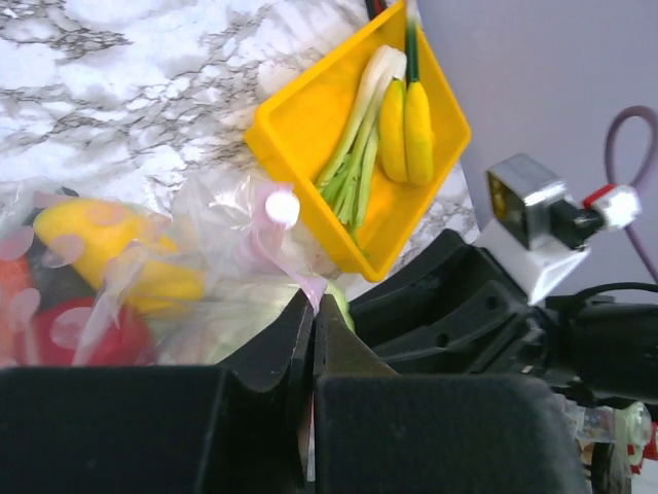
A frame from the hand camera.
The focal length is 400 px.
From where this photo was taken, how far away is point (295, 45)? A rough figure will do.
53 centimeters
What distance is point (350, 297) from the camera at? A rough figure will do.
55 centimeters
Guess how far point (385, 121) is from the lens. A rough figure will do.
55 centimeters
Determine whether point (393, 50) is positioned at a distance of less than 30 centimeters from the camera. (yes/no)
no
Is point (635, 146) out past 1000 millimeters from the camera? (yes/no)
no
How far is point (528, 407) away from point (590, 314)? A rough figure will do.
27 centimeters
